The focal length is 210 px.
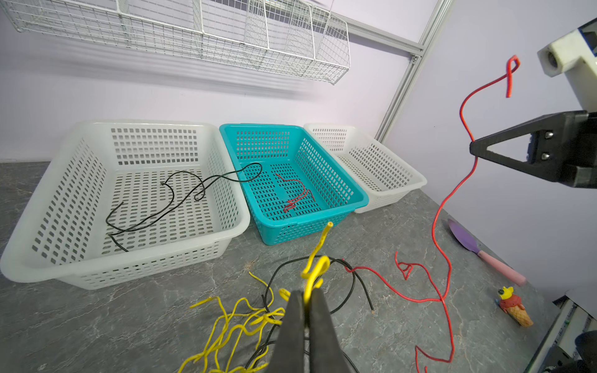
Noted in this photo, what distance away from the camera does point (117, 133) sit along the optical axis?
0.454m

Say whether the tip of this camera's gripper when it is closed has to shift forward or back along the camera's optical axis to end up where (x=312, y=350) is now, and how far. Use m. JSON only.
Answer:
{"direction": "back", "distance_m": 0.030}

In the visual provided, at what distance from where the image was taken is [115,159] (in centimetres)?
46.8

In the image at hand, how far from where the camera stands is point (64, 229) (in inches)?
11.80

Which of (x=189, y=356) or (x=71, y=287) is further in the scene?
(x=71, y=287)

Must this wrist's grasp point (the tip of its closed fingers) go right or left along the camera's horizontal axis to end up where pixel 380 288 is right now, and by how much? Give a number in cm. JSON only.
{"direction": "right", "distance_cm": 16.2}

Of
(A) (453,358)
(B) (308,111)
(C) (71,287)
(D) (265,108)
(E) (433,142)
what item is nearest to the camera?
(C) (71,287)

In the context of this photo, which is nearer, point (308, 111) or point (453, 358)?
point (453, 358)

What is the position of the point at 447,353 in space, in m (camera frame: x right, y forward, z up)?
(0.255, 0.368, -0.278)

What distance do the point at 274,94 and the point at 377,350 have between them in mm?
631

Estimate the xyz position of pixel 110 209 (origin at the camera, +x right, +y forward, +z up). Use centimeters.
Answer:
(-36.8, 40.3, -4.7)

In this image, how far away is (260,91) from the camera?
0.624m

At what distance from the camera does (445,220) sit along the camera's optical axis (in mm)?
678

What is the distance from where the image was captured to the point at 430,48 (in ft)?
2.521

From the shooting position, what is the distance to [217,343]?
297 millimetres

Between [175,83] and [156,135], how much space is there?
0.429 ft

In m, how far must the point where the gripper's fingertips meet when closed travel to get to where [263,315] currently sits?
0.287

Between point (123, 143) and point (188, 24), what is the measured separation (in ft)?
0.930

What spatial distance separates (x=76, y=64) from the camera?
0.422m

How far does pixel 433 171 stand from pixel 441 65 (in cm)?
35.9

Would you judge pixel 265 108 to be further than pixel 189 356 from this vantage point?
Yes

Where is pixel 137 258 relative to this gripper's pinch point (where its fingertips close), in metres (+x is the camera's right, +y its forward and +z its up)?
(-0.199, 0.160, -0.034)

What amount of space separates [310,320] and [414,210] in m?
0.699

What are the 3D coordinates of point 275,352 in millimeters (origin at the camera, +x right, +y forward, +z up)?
(-8, 62, -47)

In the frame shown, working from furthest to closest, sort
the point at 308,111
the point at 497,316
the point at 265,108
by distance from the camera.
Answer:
the point at 308,111, the point at 265,108, the point at 497,316

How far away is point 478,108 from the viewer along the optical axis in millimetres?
675

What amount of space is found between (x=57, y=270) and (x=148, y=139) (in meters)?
0.334
